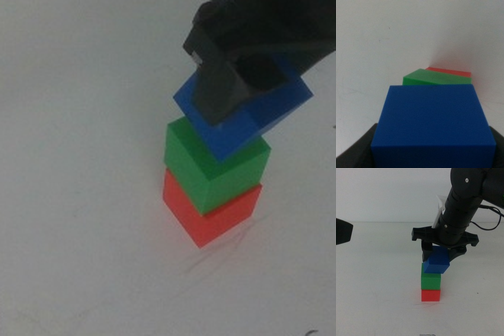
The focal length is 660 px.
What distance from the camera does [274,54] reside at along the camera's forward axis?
1.075 ft

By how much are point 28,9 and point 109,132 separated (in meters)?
0.165

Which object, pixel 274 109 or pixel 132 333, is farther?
pixel 132 333

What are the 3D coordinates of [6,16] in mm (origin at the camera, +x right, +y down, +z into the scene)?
(-152, -143, 623)

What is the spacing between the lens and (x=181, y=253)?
0.500 metres

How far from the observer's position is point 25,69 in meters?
0.591

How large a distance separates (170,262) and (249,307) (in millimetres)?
67

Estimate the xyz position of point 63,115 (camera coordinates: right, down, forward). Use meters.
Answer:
(-0.090, -0.045, 0.566)

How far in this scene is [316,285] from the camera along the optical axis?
0.487 metres

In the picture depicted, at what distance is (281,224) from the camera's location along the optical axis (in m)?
0.513

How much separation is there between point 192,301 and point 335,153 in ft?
0.577

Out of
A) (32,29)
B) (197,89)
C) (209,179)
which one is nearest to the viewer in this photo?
(197,89)

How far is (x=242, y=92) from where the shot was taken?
1.078 ft

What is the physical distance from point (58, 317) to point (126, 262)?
0.062 m

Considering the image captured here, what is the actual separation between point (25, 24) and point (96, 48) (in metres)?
0.074

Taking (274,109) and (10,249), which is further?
(10,249)

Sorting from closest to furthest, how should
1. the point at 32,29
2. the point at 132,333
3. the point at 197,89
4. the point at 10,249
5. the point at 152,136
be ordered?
the point at 197,89
the point at 132,333
the point at 10,249
the point at 152,136
the point at 32,29

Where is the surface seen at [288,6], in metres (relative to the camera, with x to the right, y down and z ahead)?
(0.057, -0.076, 0.306)

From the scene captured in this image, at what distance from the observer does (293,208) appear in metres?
0.519

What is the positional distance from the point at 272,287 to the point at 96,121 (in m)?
0.203

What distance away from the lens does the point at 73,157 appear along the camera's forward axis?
0.544 m

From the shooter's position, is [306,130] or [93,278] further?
[306,130]

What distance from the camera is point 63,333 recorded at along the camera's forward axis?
469 mm
